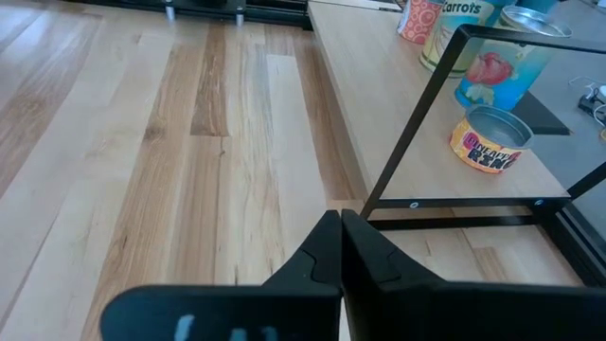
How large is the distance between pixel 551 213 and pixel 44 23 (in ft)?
2.157

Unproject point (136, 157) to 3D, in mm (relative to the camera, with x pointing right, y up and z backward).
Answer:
(-160, 14, -288)

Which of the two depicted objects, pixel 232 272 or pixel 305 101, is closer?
pixel 232 272

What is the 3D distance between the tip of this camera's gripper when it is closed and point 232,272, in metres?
0.149

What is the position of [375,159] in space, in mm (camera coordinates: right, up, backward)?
(62, 11, -273)

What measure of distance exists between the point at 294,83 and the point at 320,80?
41 mm

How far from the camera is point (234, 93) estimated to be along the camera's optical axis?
380 millimetres

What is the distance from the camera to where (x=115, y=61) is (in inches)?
15.07

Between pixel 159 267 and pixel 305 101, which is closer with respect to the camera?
pixel 159 267

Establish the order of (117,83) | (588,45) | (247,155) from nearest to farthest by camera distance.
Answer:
(588,45) < (247,155) < (117,83)

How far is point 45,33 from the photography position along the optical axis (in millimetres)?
395

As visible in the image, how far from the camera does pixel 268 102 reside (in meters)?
0.379

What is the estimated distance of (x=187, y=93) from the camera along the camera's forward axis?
0.364m

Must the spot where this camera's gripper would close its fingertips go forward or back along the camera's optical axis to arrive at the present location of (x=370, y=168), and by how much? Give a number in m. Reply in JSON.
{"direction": "forward", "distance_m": 0.155}

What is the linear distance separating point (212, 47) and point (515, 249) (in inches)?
17.60

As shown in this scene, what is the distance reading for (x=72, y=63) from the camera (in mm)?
363

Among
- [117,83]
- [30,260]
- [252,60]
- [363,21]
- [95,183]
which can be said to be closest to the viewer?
[30,260]

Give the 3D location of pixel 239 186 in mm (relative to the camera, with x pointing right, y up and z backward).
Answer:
(-62, -13, -287)

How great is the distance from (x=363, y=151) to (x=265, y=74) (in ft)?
0.694

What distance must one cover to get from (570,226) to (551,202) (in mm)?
33

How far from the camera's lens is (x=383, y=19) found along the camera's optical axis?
50.8cm

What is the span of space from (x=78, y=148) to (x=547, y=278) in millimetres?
445

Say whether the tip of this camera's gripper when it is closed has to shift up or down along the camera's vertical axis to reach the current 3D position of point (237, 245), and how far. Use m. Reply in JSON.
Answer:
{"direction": "down", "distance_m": 0.041}

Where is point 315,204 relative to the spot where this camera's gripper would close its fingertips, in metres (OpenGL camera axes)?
(-0.001, -0.011, -0.178)

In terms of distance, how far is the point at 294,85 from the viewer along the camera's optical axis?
0.415 meters

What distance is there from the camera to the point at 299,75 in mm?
433

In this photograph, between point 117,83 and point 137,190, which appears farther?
point 117,83
